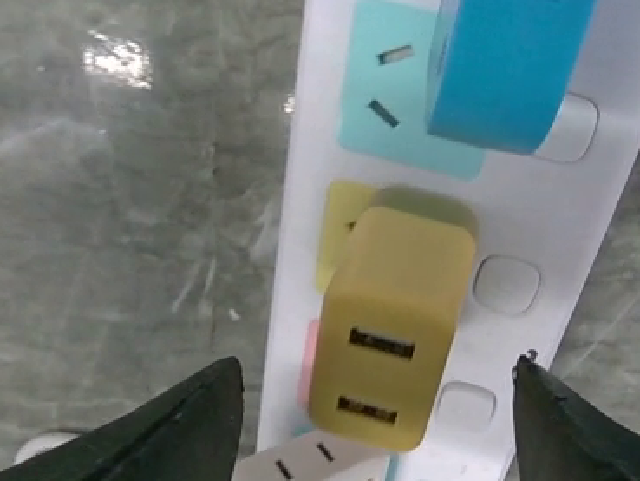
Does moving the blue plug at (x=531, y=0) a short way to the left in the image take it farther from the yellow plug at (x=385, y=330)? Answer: no
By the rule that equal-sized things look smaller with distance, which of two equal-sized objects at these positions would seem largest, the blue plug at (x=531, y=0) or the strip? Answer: the blue plug
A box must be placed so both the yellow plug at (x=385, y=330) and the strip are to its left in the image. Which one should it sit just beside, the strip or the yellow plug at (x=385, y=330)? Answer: the strip
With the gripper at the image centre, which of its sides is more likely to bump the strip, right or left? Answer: right
